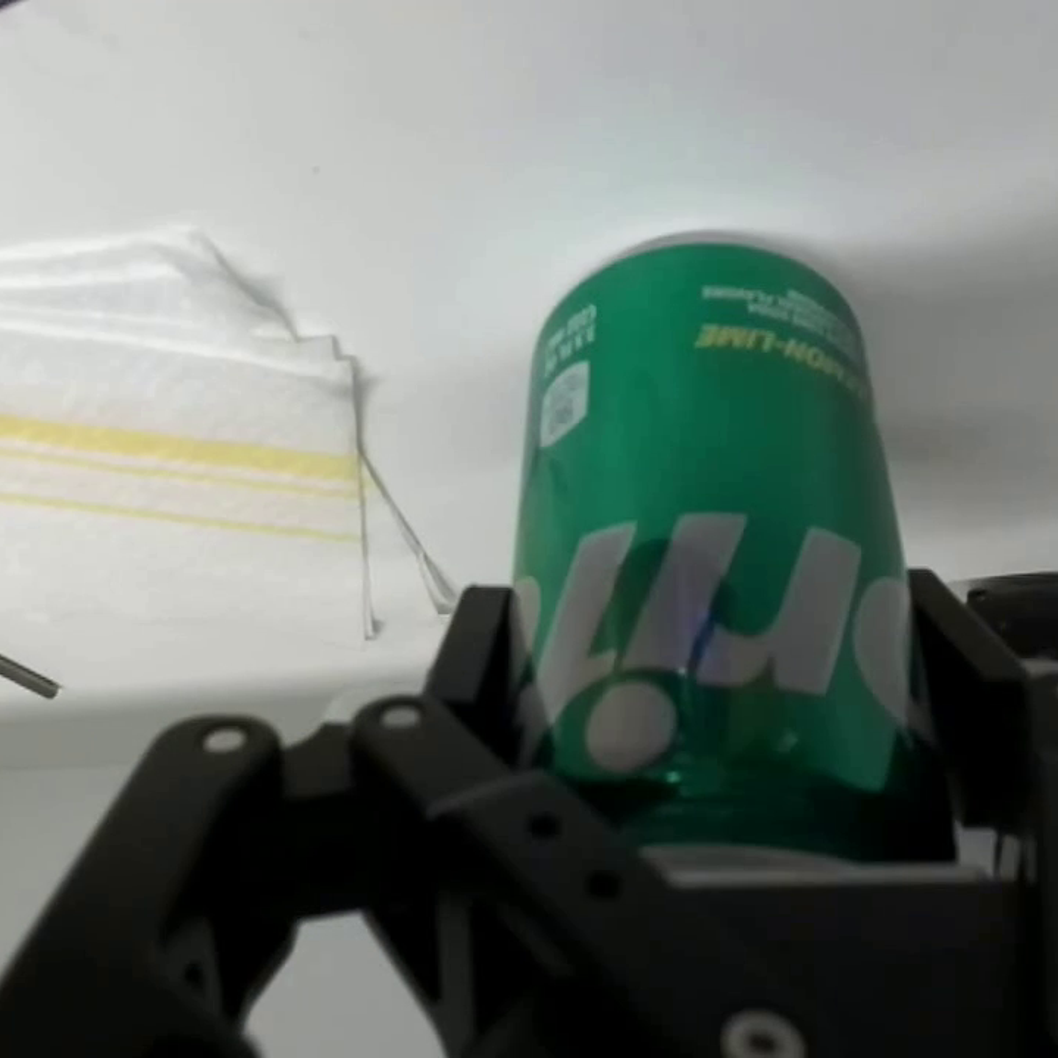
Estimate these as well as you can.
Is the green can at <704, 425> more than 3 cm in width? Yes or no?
Yes
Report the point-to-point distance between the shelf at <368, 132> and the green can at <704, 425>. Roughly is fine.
Between the shelf at <368, 132> and the green can at <704, 425>, the distance is 7 cm.
